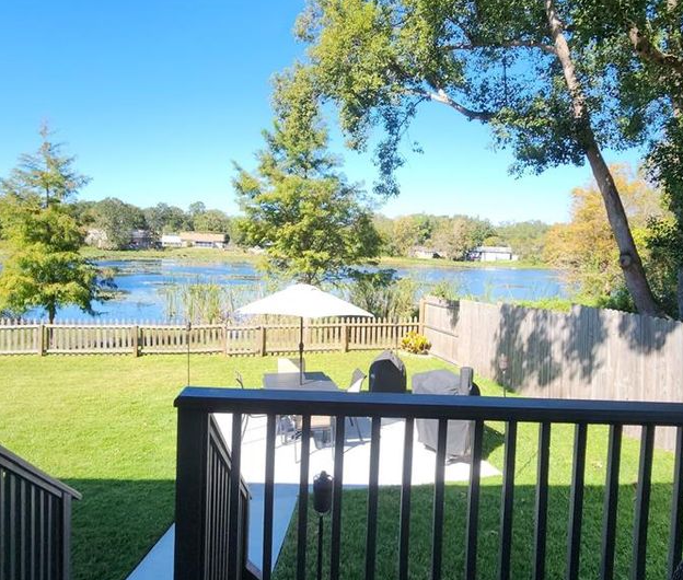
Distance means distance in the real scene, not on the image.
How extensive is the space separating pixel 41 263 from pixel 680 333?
11729 millimetres

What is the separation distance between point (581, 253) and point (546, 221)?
4.40 ft

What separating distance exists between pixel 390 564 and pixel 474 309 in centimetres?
692

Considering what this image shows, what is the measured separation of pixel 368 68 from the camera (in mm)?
9105

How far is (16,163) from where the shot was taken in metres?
11.9

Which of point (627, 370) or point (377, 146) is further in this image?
point (377, 146)

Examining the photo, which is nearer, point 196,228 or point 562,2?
point 562,2

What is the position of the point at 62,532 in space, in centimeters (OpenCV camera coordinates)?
(-134, 116, 258)

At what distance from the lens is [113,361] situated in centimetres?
1024

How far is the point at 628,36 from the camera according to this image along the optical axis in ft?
23.2

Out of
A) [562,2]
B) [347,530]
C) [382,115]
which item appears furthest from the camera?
[382,115]

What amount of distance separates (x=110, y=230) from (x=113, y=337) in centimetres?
368

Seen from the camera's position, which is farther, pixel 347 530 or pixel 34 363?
pixel 34 363

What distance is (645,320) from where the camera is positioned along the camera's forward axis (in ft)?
21.2

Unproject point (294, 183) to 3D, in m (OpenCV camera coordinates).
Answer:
(-1.12, -2.52, 13.14)

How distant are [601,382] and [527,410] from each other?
20.4ft

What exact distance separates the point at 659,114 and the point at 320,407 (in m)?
7.88

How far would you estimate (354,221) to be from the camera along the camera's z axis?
44.2 feet

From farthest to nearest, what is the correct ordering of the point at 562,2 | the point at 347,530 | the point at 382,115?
the point at 382,115 > the point at 562,2 > the point at 347,530

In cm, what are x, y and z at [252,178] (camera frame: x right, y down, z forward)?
(-219, -271, 1351)

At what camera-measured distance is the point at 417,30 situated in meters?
8.73

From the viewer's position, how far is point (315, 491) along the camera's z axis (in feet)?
7.30

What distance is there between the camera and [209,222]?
14480mm
